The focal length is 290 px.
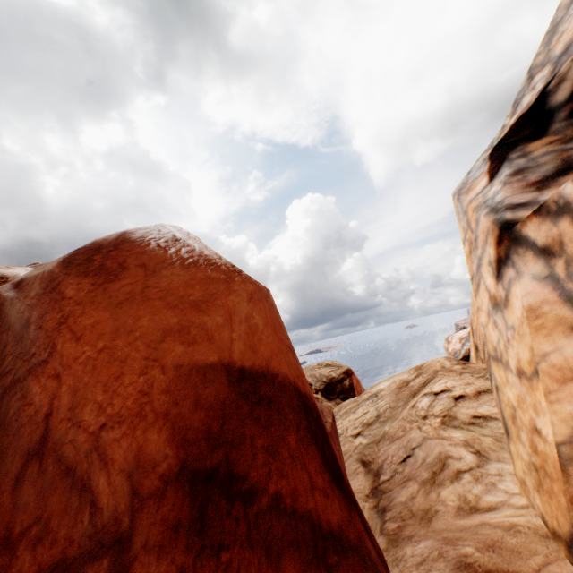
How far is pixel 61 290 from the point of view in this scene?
207 cm

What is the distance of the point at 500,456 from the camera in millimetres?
7645

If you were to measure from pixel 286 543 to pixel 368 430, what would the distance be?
572 inches

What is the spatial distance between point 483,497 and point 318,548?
7.93 meters

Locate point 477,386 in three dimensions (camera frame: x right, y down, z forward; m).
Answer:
(7.93, 4.14, 11.88)

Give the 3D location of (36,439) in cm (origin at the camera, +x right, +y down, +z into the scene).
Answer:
(-141, 86, 162)

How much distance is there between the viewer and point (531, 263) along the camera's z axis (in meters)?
5.24

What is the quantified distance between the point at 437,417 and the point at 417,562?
257 inches

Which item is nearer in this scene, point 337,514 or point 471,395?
point 337,514

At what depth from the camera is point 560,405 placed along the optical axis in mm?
4332

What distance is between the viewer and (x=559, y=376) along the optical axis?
4422 mm

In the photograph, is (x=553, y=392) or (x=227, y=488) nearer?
(x=227, y=488)

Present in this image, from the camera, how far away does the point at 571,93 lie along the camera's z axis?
7.45 m

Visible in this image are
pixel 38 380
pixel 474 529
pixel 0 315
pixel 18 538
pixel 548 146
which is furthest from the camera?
pixel 548 146

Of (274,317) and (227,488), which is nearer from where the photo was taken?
(227,488)

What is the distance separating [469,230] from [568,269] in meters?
4.54

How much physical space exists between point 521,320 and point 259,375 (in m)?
6.11

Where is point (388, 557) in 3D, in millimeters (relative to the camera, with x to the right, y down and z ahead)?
(2300, 6130, 6484)

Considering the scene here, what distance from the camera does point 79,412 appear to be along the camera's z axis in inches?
62.1

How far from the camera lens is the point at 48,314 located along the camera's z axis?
2.00 meters

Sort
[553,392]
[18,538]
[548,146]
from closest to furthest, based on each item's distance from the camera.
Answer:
[18,538]
[553,392]
[548,146]

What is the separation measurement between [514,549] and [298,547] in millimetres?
6555

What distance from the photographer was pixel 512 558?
4.90m
